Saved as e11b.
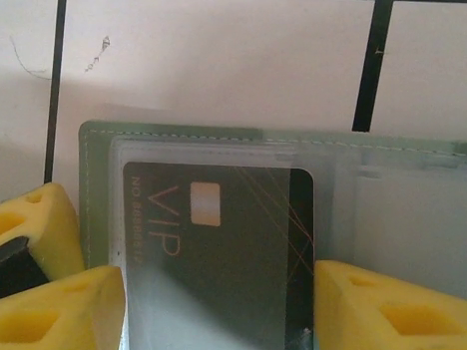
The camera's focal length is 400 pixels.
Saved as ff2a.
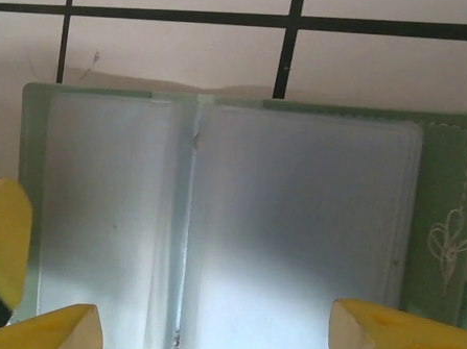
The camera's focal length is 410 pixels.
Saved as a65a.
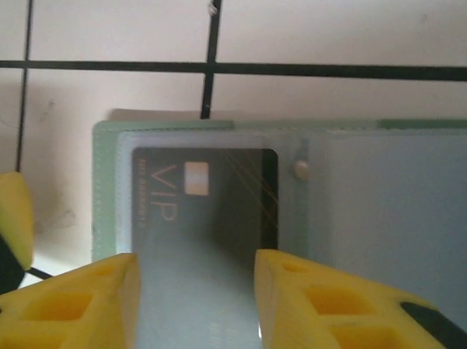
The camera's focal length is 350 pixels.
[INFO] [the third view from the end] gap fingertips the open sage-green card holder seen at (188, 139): 39 mm
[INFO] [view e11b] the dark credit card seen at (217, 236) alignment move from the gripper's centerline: 1 mm to the right, 4 mm up
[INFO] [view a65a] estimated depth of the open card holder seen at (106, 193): 142 mm
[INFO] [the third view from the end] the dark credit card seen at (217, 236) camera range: 102 mm
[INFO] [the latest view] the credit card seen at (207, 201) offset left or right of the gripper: 4 mm to the right
